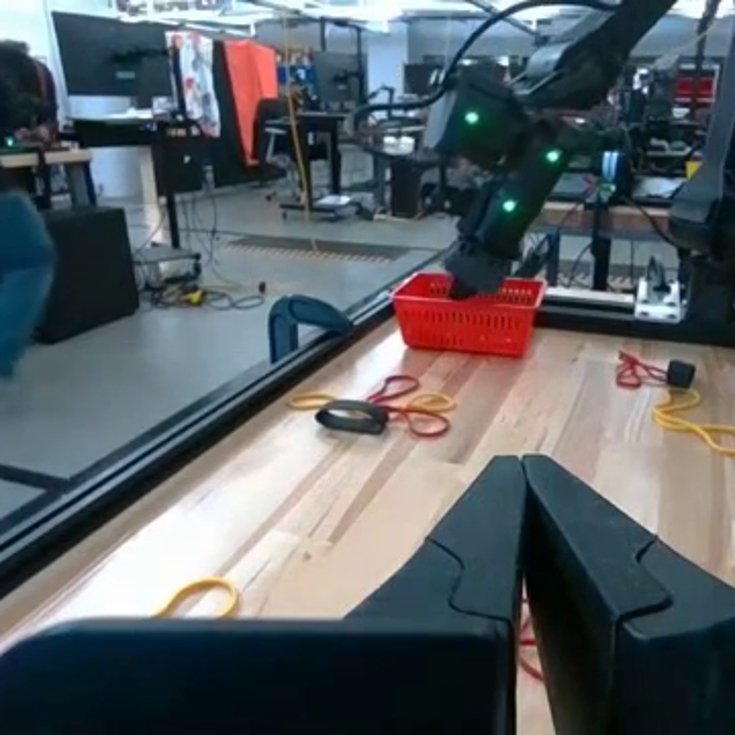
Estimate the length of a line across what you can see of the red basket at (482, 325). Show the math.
Physical size ≈ 14.2 cm
Edges: (394, 306), (534, 319)
Apparent size = √((534 - 394)² + (319 - 306)²) = 141 px
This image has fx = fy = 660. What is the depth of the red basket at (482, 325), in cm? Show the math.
Distance from the camera = focal length · physical size / apparent size = 660 · 14.2 / 141 = 66.5 cm
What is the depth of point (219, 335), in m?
3.308
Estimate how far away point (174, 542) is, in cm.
38.0
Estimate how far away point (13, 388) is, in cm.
267.5
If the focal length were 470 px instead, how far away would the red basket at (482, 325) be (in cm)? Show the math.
Distance from the camera = focal length · physical size / apparent size = 470 · 14.2 / 141 = 47.3 cm
